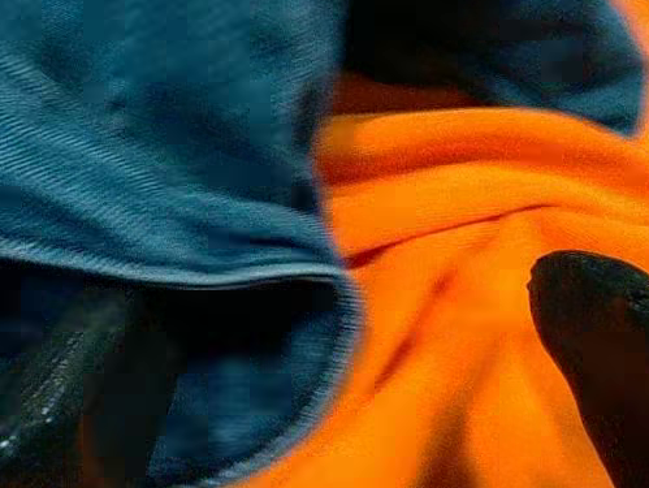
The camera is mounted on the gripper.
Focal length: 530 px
Q1. distance camera the spot at (254, 254)
A1. 8.2 cm.

Q2. Tell me the distance between the spot at (12, 418) and the spot at (247, 117).
A2. 5.7 cm.

Q3. How far is the spot at (43, 17) from me, looking through this camera?
A3. 8.4 cm.

Q4. How far does the camera sit from the spot at (148, 208)?
A4. 7.8 cm.

Q5. Depth estimate for the spot at (247, 117), please.
A5. 9.3 cm.

Q6. Tell me the distance from the viewpoint to the spot at (403, 319).
A6. 12.0 cm.

Q7. I'm trying to figure out if the spot at (12, 418) or the spot at (238, 149) is closer to the camera. Which?
A7. The spot at (12, 418).

